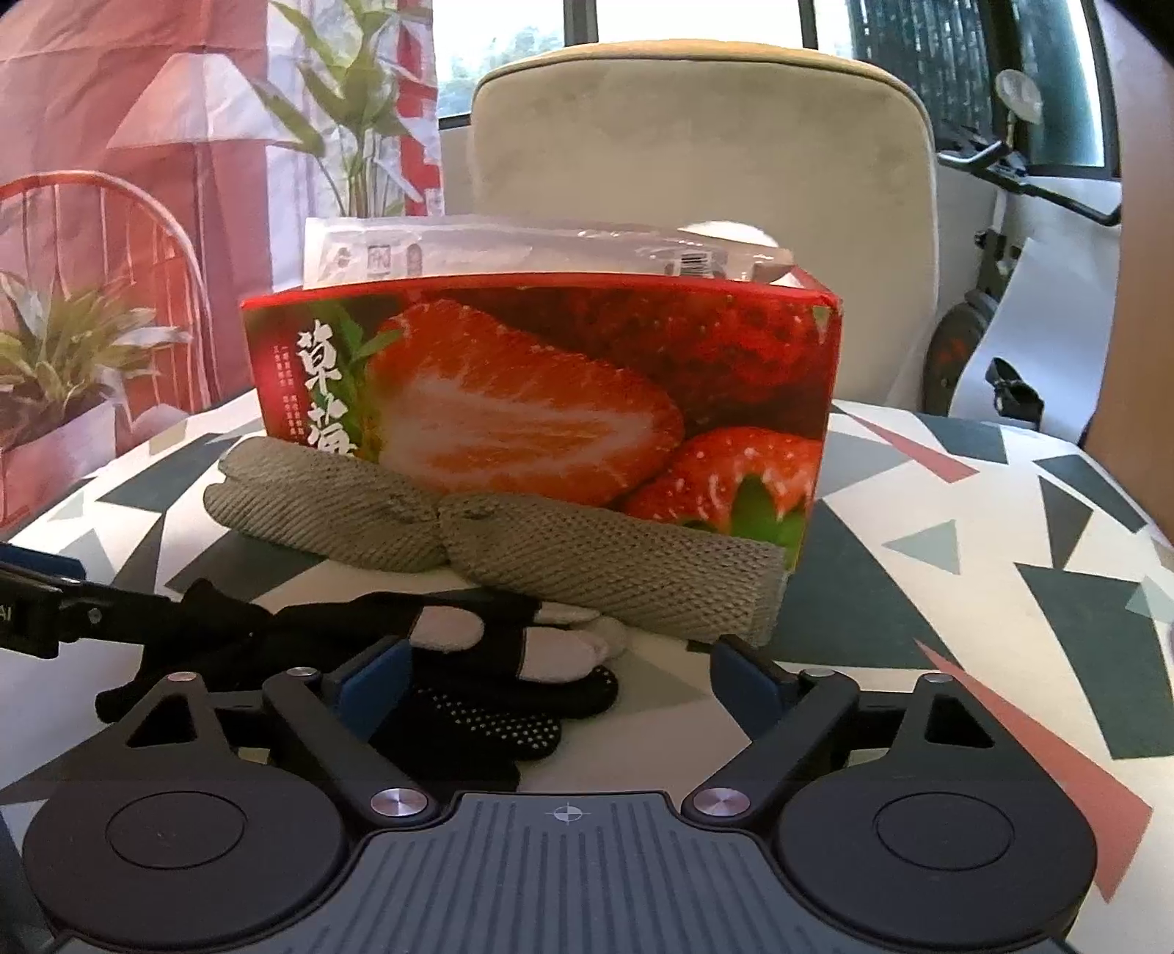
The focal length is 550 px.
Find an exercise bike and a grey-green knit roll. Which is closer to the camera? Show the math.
Exercise bike: at (991, 279), depth: about 96.7 cm
Grey-green knit roll: at (514, 544), depth: about 23.6 cm
Depths: 23.6 < 96.7
Closer: grey-green knit roll
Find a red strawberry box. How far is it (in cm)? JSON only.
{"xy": [558, 397], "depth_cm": 23.2}
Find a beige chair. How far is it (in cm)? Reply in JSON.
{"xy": [705, 147], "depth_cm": 35.4}
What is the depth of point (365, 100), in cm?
61.6
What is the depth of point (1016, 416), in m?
0.74
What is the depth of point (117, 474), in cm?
38.4
